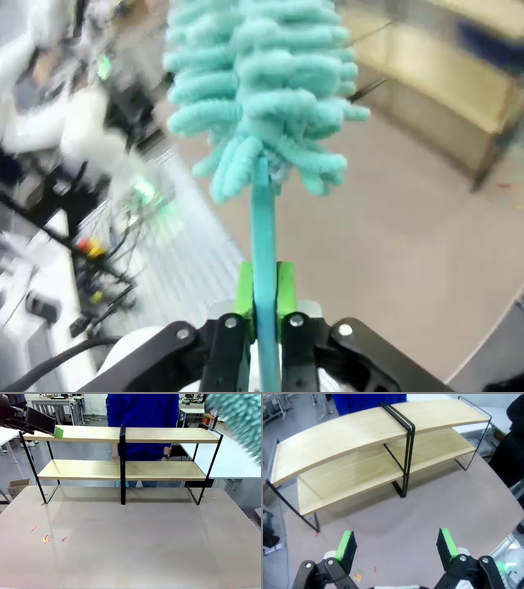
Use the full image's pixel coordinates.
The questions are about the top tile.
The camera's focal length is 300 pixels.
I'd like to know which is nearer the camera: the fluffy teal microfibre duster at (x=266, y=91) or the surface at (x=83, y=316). Should be the fluffy teal microfibre duster at (x=266, y=91).
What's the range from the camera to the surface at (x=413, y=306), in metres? I'd estimate 0.436m.
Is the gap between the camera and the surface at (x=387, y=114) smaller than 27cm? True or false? False
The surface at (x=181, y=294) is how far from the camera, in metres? I'd estimate 0.751m.
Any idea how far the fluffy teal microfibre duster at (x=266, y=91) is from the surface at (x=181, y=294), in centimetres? About 75.0cm apart.
